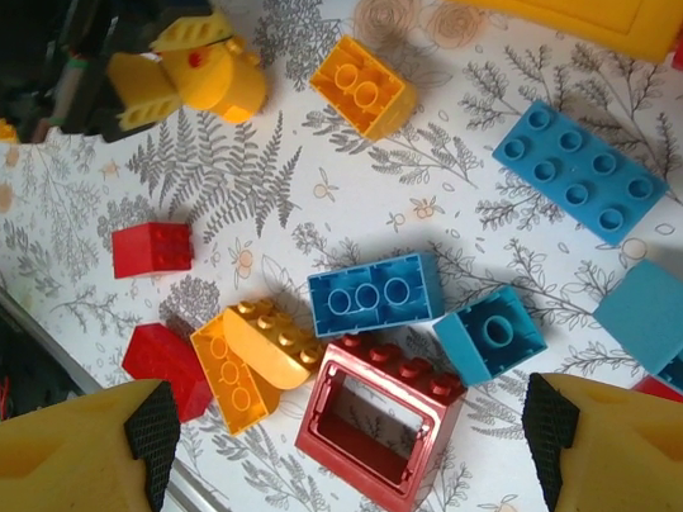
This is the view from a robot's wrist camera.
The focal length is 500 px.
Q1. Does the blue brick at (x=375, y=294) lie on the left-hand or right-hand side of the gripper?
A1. right

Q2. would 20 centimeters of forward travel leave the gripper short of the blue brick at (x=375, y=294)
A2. no

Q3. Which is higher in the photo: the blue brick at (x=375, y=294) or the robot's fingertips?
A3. The blue brick at (x=375, y=294) is higher in the photo.

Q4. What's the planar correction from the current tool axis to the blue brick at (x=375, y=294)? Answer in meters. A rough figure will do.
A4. In the gripper's own frame, pointing the fingers straight at the blue brick at (x=375, y=294) calls for a shift of 0.02 meters to the right and 0.07 meters down.

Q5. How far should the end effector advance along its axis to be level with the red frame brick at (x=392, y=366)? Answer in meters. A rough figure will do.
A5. 0.11 meters from the fingertips.

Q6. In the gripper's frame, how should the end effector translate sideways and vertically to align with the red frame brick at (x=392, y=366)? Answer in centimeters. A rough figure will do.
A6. Move the gripper 2 centimeters to the right and 9 centimeters down.

